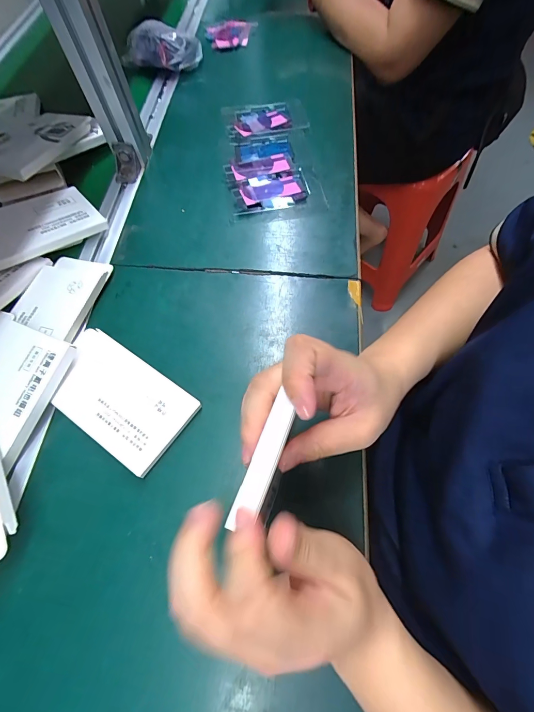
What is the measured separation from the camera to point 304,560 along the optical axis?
15.2 cm

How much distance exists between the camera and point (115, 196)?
46.1cm

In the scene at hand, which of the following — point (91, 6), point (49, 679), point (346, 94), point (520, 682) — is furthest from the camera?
point (346, 94)

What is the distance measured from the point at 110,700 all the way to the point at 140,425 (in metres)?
0.192

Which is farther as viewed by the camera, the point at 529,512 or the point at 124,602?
the point at 124,602

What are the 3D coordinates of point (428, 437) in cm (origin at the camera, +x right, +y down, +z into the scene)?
(13.1, 6.6, 27.0)

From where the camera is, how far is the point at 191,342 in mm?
351

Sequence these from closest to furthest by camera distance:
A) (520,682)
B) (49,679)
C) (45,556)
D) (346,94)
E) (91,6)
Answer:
1. (520,682)
2. (49,679)
3. (45,556)
4. (91,6)
5. (346,94)

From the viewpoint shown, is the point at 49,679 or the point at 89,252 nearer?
the point at 49,679

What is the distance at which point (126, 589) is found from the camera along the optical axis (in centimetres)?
26.2

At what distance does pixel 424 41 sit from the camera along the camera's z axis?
0.536m

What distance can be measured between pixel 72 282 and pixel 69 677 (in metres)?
0.348

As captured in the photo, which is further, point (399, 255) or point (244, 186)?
point (399, 255)

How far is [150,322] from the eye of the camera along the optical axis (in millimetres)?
364

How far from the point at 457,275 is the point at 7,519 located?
44.4 cm

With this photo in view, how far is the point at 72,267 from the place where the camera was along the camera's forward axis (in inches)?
15.36

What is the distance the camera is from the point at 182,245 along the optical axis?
16.23 inches

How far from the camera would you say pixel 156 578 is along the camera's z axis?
10.44 inches

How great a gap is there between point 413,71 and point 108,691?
35.66 inches

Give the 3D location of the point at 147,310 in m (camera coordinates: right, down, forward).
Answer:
(-0.134, -0.051, 0.373)

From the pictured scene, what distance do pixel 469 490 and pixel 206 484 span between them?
0.204m

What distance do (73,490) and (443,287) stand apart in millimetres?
392

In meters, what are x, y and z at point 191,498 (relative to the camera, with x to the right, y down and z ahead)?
(-0.066, 0.125, 0.292)
